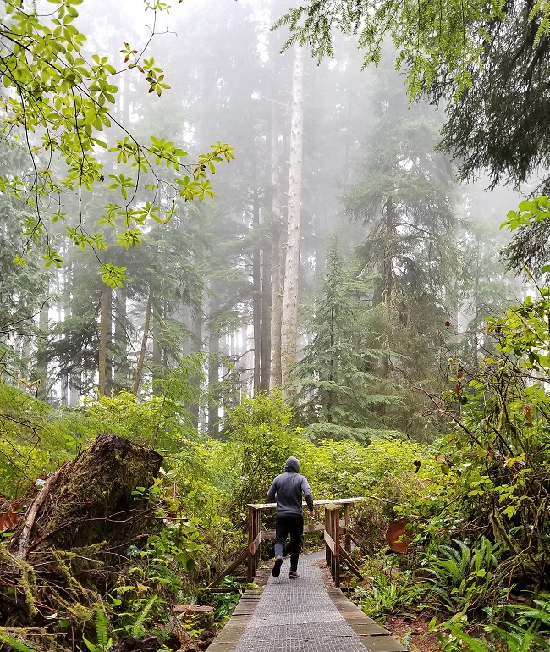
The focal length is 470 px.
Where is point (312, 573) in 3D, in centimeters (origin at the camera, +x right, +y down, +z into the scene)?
(58, 384, 723)

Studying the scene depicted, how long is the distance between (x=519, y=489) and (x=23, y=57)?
481 cm

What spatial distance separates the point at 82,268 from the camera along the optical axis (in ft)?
71.8

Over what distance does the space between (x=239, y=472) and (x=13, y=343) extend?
17056 millimetres

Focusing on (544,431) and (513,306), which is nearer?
(513,306)

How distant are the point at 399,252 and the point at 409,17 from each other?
1603 cm

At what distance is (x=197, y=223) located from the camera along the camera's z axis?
26.3 m

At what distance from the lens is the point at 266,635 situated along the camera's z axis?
412 centimetres

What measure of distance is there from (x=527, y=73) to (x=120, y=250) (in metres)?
16.9

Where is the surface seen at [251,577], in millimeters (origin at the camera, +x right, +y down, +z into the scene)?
(-354, 3814, 7094)

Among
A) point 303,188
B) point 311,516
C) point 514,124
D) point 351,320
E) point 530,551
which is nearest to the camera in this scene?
point 530,551

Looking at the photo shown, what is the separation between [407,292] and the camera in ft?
61.2

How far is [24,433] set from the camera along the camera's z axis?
5.27m

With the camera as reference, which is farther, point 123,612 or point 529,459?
point 529,459

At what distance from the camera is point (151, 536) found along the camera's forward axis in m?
3.55

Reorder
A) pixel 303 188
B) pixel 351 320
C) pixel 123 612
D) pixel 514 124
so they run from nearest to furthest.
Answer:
pixel 123 612 < pixel 514 124 < pixel 351 320 < pixel 303 188

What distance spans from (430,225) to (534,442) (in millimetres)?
17518

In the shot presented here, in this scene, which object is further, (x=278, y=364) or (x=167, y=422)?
(x=278, y=364)

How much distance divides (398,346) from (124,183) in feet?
50.2

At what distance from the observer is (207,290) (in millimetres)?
22297

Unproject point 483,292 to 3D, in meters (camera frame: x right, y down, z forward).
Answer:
(10.33, -1.66, 23.11)

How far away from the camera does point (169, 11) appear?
299 centimetres

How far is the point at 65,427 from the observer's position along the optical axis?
5531mm
